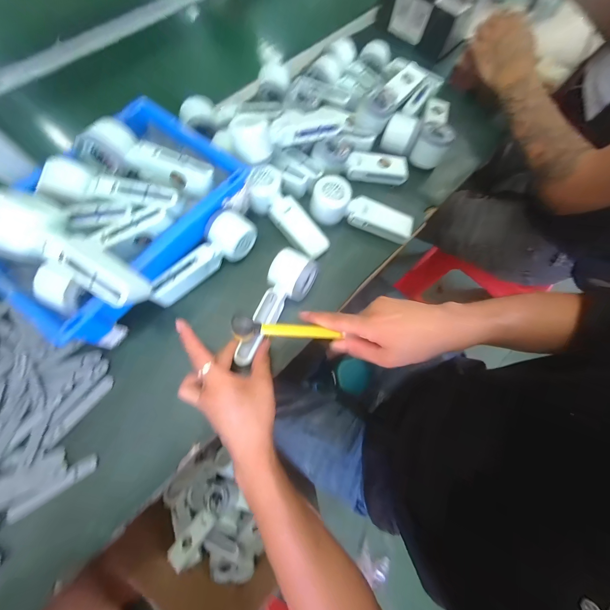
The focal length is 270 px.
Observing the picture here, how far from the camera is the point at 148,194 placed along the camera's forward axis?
336 millimetres

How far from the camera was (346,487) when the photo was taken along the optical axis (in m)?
0.500

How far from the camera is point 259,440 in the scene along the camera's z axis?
29.7cm

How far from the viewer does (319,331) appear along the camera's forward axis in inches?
12.86

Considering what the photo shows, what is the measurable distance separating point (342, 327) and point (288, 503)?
0.643 feet

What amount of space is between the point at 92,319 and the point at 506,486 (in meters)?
0.504

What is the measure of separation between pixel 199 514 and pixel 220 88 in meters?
2.241

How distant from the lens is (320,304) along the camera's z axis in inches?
16.75

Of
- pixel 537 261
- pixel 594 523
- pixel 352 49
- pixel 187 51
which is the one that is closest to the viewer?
pixel 594 523

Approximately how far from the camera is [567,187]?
0.425 m

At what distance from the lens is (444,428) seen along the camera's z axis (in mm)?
355

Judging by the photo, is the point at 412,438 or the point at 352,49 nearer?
the point at 412,438

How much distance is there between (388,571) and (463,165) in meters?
1.159

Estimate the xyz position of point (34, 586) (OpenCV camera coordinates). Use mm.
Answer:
(-290, 302, 293)

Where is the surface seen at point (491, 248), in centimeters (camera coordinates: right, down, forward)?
(45.7, -13.8, 66.8)

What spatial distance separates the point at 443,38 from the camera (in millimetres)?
599

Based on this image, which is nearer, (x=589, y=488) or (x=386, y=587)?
(x=589, y=488)

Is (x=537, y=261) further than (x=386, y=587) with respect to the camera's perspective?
No

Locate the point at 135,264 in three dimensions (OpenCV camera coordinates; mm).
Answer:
(-203, -49, 326)

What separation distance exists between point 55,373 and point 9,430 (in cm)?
7.4

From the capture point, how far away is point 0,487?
0.312m

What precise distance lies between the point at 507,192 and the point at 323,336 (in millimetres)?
691

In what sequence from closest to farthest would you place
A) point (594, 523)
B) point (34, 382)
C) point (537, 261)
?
point (594, 523)
point (34, 382)
point (537, 261)
